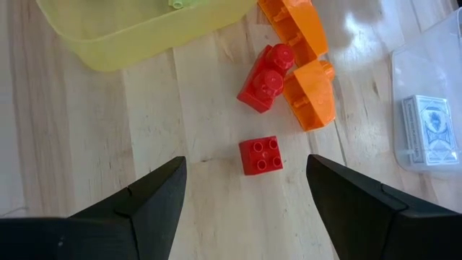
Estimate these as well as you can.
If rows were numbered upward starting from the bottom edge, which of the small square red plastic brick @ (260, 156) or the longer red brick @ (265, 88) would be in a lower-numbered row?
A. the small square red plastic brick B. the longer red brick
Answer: A
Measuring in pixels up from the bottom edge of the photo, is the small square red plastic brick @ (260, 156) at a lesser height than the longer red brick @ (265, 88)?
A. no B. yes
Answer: B
